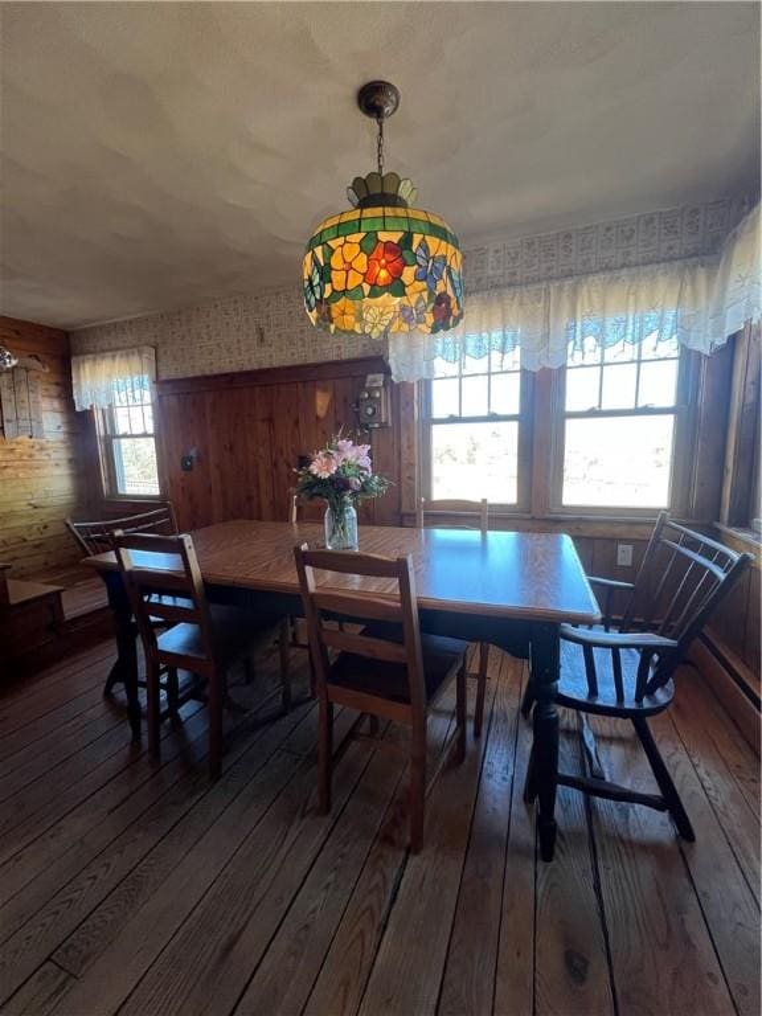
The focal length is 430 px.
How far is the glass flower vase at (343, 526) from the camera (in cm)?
185.1
